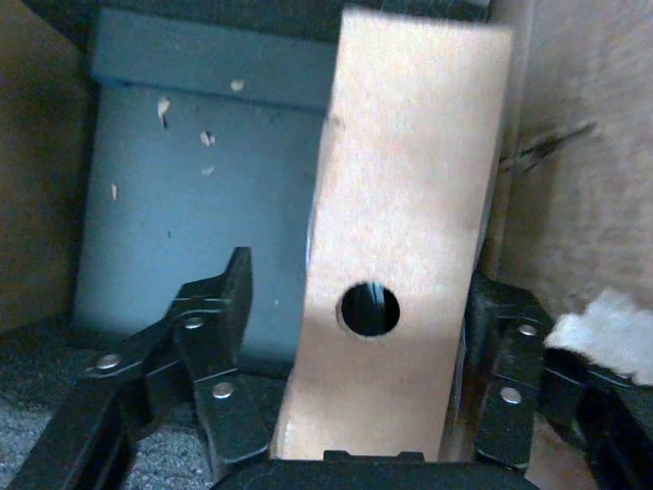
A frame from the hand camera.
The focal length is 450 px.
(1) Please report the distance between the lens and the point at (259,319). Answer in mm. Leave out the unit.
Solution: 284
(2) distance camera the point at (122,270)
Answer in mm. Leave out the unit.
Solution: 281
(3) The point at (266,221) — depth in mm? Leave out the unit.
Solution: 277
